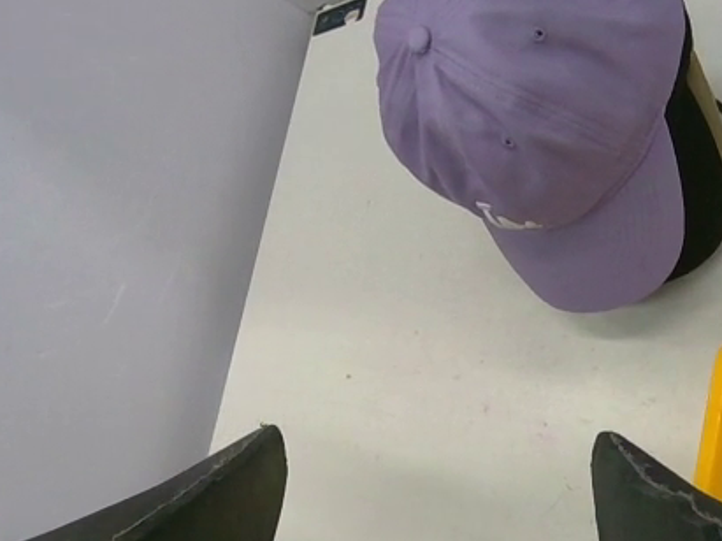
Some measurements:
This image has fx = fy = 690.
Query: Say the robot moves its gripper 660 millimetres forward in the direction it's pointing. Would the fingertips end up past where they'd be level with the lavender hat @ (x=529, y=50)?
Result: yep
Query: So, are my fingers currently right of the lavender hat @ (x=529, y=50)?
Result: nope
